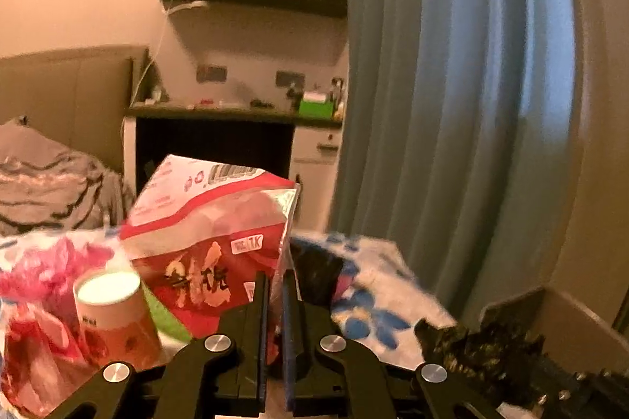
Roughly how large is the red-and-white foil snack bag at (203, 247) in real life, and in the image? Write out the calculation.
Actual size ≈ 9.0 cm
Endpoints: (191, 332), (217, 163)
Size in the image = sqrt((217 - 191)^2 + (332 - 163)^2) = 171 px
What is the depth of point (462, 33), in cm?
65.4
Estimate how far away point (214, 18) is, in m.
1.607
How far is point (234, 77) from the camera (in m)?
1.764
